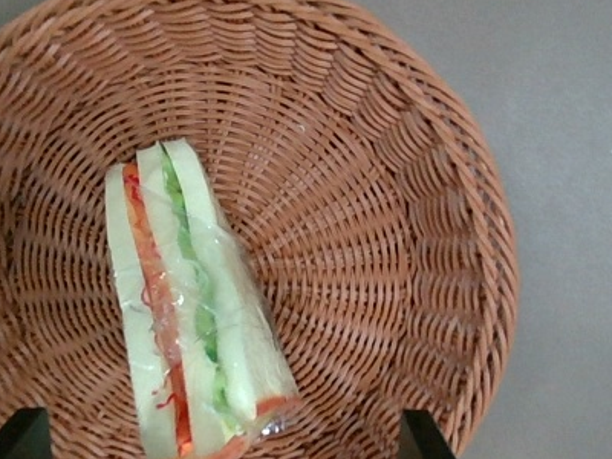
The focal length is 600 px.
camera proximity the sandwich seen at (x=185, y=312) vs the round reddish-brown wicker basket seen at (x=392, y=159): sandwich
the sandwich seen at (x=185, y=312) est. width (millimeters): 60
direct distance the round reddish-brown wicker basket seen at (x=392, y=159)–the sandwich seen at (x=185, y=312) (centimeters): 13
